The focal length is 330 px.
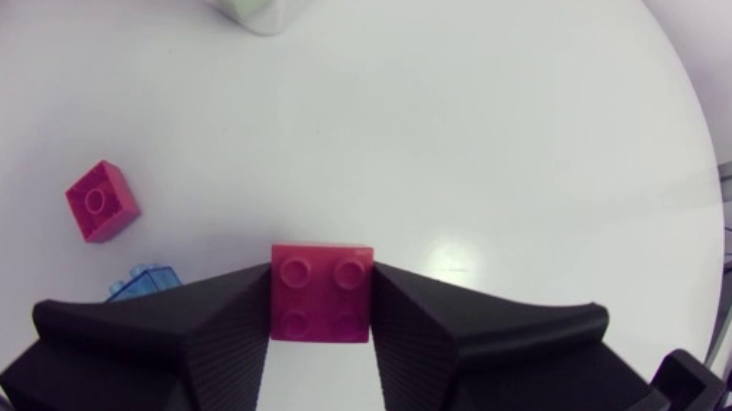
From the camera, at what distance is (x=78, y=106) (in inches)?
5.66

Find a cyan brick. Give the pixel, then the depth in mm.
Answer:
(143, 284), 119 mm

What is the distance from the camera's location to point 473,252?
18.6cm

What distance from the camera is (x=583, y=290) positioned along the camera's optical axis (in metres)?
0.20

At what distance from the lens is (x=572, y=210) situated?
0.21 metres

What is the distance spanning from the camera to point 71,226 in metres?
0.14

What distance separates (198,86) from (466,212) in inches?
6.82

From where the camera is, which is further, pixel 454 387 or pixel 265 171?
pixel 265 171

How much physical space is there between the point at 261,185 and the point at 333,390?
4.64 inches

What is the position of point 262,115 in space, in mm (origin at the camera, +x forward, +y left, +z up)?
(170, 56, 50)

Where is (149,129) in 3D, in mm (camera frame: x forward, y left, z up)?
(154, 122, 42)

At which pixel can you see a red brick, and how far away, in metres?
[101,200], 0.130 metres

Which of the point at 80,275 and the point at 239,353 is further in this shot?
the point at 80,275

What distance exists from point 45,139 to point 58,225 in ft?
0.20

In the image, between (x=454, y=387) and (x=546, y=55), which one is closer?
(x=454, y=387)

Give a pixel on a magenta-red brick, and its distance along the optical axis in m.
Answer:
[321, 291], 0.094 m

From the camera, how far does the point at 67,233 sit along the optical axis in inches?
5.30

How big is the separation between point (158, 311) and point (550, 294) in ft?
0.74

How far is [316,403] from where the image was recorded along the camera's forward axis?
156 mm

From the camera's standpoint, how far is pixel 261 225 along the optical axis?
0.16m
